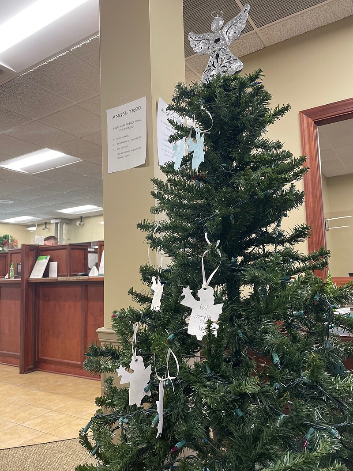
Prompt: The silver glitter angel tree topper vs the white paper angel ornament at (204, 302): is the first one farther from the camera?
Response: yes

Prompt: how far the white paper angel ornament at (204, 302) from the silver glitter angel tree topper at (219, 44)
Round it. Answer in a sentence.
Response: The straight-line distance between the white paper angel ornament at (204, 302) and the silver glitter angel tree topper at (219, 44) is 1.0 meters.

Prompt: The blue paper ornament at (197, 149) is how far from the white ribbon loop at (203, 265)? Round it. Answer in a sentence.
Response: The estimated distance from the blue paper ornament at (197, 149) to the white ribbon loop at (203, 265) is 0.3 meters.

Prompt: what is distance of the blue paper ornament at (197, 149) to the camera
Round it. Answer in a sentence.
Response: Looking through the camera, the blue paper ornament at (197, 149) is about 1.4 meters away.

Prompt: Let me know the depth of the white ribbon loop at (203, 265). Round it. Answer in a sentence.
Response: The white ribbon loop at (203, 265) lies at roughly 1.3 meters from the camera.

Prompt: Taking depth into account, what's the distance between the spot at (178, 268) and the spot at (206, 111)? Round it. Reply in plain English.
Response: Straight-line distance, the spot at (178, 268) to the spot at (206, 111): 0.5 meters.

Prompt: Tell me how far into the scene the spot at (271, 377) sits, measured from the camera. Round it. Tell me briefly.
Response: The depth at the spot at (271, 377) is 1.3 meters.

